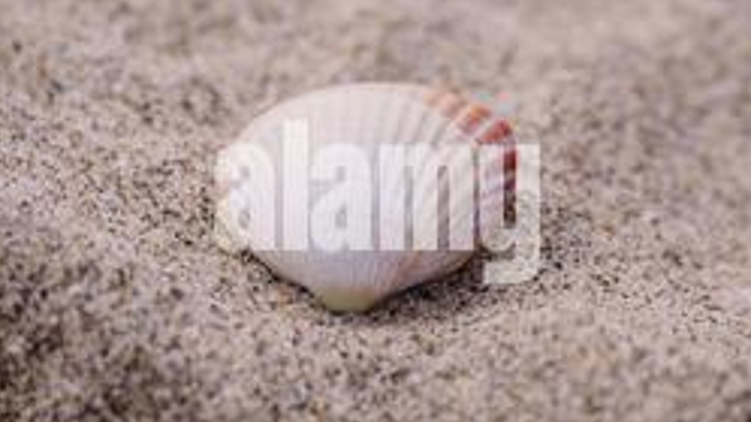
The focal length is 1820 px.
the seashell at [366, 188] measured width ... 3 cm.
